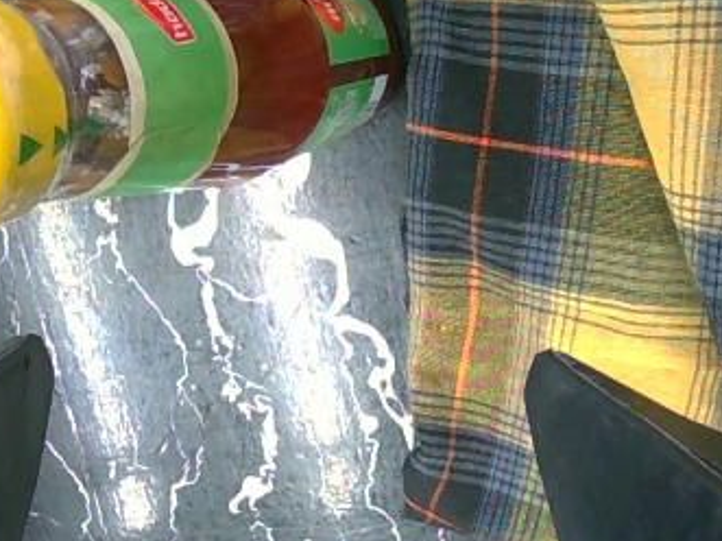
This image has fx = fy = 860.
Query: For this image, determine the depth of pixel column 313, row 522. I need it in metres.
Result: 0.331 metres
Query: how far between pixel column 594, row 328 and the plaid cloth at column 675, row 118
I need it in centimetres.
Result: 6.6 centimetres
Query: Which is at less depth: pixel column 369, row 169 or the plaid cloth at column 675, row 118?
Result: The plaid cloth at column 675, row 118
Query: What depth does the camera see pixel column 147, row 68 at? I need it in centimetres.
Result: 13.2 centimetres
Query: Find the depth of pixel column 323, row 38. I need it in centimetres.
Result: 19.8 centimetres
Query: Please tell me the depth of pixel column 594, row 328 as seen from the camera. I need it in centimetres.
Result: 25.3 centimetres
